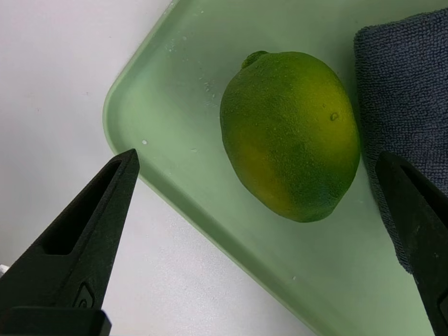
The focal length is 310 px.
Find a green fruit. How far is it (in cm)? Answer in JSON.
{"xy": [289, 134], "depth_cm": 12.5}
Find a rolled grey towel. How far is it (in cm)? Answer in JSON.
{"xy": [442, 115], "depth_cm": 13.3}
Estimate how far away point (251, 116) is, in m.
0.129
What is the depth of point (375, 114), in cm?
15.2
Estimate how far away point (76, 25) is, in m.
0.193
